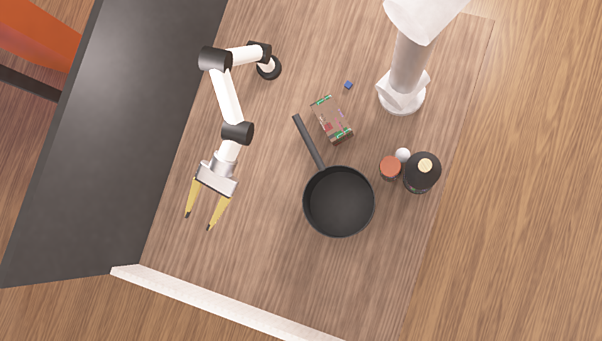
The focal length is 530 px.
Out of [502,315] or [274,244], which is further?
[502,315]

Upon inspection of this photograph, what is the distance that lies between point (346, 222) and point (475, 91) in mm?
950

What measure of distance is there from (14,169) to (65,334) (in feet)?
2.59

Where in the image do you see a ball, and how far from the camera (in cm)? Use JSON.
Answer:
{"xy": [402, 154], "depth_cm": 149.0}

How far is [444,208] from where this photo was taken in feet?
6.87

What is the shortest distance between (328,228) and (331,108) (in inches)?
13.65

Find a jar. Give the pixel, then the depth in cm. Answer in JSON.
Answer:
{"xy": [390, 168], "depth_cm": 140.1}

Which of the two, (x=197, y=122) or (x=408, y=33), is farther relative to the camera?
(x=197, y=122)

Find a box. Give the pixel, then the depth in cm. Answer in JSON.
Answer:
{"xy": [332, 120], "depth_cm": 149.6}

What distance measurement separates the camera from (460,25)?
61.03 inches

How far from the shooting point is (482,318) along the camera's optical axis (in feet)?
6.63

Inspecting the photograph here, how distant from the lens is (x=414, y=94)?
1421mm

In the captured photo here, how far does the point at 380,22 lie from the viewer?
1.59 m

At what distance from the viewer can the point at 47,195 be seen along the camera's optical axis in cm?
111.3

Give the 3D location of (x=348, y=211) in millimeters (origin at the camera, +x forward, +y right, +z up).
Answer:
(1535, 139, -118)

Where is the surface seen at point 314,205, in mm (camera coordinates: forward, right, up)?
(1553, 41, -103)

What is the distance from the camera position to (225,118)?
47.84 inches

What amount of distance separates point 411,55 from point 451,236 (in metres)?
1.19

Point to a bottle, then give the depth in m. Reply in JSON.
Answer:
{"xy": [422, 172], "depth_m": 1.234}

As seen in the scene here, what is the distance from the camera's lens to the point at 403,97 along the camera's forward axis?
4.608ft
